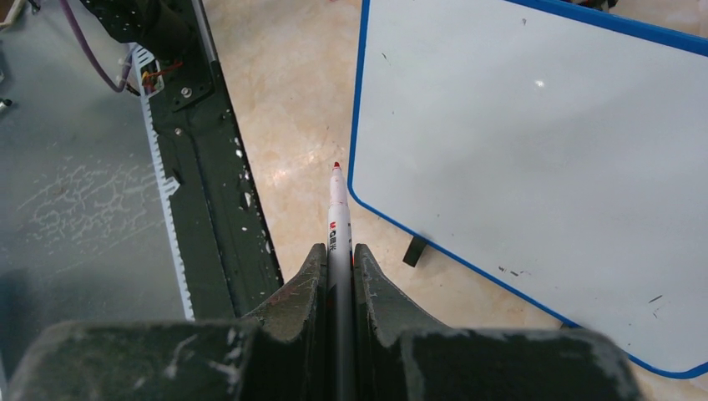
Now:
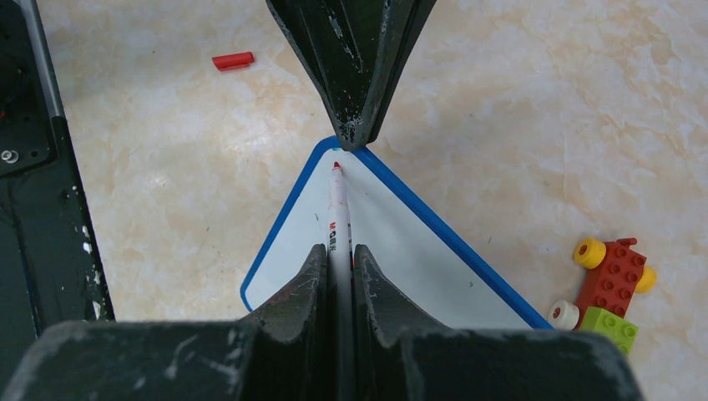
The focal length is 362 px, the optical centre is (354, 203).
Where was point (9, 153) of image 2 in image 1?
[186, 89]
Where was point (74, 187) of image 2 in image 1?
[228, 110]
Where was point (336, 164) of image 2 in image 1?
moved
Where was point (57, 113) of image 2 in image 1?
[213, 58]
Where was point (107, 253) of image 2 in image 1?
[252, 156]
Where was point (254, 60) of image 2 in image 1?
out of view
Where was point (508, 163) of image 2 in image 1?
hidden
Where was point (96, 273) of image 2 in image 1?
[246, 172]
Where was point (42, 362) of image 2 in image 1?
on the gripper
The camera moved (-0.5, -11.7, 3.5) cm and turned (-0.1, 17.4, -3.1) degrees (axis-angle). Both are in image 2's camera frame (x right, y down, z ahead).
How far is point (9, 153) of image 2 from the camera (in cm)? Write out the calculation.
In image 1: (186, 89)
Lens distortion: small
Corrected for the turn = (186, 89) rotated by (0.1, -17.4, 3.1) degrees = (33, 49)
Shift in y = 49 - 153 = -104 px
Pixels from centre = 49 - 203 = -154 px
Depth = (focal length * move down - pixels from centre * move ahead) / shift = (362 * (-11.7) - (-154) * 3.5) / (-104) = (-4235.4 - (-539)) / (-104) = -3696.4 / (-104) = 35.5 cm
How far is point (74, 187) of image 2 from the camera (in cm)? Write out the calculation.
In image 1: (228, 110)
Lens distortion: small
Corrected for the turn = (228, 110) rotated by (0.1, -17.4, 3.1) degrees = (92, 82)
Shift in y = 82 - 187 = -105 px
Pixels from centre = 82 - 203 = -121 px
Depth = (focal length * move down - pixels from centre * move ahead) / shift = (362 * (-11.7) - (-121) * 3.5) / (-105) = (-4235.4 - (-423.5)) / (-105) = -3811.9 / (-105) = 36.3 cm
